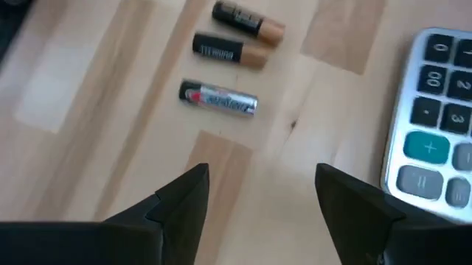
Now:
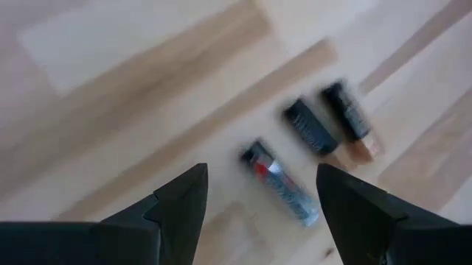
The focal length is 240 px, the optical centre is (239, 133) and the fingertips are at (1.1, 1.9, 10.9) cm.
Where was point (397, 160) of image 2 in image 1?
[311, 24]
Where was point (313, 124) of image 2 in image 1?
[216, 43]
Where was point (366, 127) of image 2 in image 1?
[258, 18]
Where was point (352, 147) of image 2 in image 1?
[259, 40]
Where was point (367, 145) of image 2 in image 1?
[268, 30]
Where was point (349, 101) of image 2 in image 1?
[233, 8]
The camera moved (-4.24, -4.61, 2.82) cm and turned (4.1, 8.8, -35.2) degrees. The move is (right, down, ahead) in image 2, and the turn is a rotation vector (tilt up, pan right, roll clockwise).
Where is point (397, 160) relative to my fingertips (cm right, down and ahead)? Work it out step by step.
Match in image 1: (311, 24)
Lens distortion: small
With the camera's turn undone = (311, 24) rotated by (-4.1, -8.8, 35.2) degrees = (314, 94)
Parallax in x = 314 - 397 = -83 px
Pixels from centre = 314 - 239 = 75 px
Depth = (focal length · move right - pixels from centre · move ahead) / parallax = (240 · (-4.24) - 75 · 2.82) / (-83) = (-1017.6 - 211.5) / (-83) = -1229.1 / (-83) = 14.8 cm
Right of the camera = (x - centre x) · depth / focal length = (397 - 239) · 14.8 / 240 = 9.7 cm
Down from the camera = (y - centre y) · depth / focal length = (160 - 133) · 14.8 / 240 = 1.7 cm
From the fingertips = (right, down, depth) - fingertips = (9.7, 1.7, 14.8) - (1.1, 1.9, 10.9) = (8.6, -0.2, 3.9) cm
Would closing now pinch that exact spot? no
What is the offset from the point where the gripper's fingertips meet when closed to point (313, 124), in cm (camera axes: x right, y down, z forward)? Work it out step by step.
Match in image 1: (216, 43)
Lens distortion: small
With the camera's turn undone = (216, 43) rotated by (-4.1, -8.8, 35.2) degrees = (232, 53)
Parallax in x = 232 - 313 = -81 px
Pixels from centre = 232 - 239 = -7 px
Depth = (focal length · move right - pixels from centre · move ahead) / parallax = (240 · (-4.24) - (-7) · 2.82) / (-81) = (-1017.6 - (-19.74)) / (-81) = -997.86 / (-81) = 12.3 cm
Right of the camera = (x - centre x) · depth / focal length = (313 - 239) · 12.3 / 240 = 3.8 cm
Down from the camera = (y - centre y) · depth / focal length = (124 - 133) · 12.3 / 240 = -0.5 cm
From the fingertips = (right, down, depth) - fingertips = (3.8, -0.5, 12.3) - (1.1, 1.9, 10.9) = (2.7, -2.4, 1.4) cm
Would closing now pinch that exact spot? no
